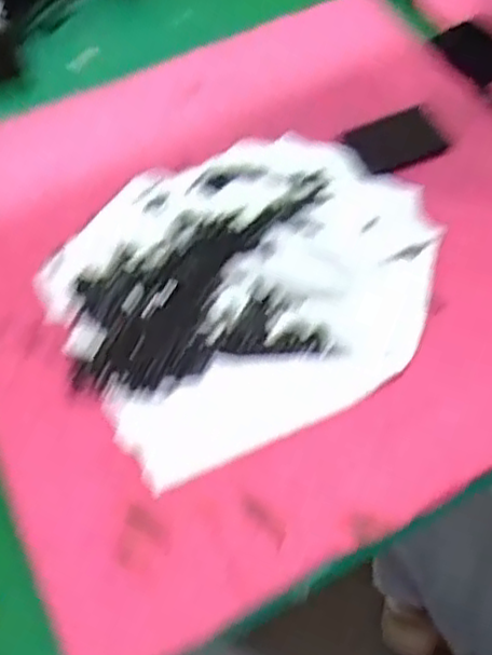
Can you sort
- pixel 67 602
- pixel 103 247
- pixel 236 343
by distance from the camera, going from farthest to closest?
pixel 103 247 → pixel 236 343 → pixel 67 602

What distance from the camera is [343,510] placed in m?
0.308

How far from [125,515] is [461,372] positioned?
0.525ft

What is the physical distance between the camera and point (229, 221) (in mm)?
408

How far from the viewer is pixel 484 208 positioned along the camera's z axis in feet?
1.266

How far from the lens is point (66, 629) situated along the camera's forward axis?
0.286 meters

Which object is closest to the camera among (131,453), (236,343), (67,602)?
(67,602)

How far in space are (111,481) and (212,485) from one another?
0.140 ft

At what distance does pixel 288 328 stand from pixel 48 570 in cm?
15.1

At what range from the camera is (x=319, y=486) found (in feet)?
1.023

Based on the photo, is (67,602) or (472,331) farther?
(472,331)

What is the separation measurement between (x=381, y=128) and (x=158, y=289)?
0.523ft

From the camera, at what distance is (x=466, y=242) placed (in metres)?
0.373

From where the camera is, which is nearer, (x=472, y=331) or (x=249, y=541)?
(x=249, y=541)

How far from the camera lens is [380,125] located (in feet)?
1.400

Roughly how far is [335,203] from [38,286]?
160mm

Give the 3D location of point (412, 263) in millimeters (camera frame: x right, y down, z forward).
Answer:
(83, -31, 379)

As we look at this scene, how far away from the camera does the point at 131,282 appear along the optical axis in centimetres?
38.1

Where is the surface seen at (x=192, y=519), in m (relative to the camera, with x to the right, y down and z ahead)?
(-0.022, 0.079, 0.305)

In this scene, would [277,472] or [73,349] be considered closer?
[277,472]

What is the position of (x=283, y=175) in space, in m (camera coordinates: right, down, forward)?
(0.020, -0.082, 0.414)

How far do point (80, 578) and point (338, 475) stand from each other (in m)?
0.114

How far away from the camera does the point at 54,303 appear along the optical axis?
0.378 m
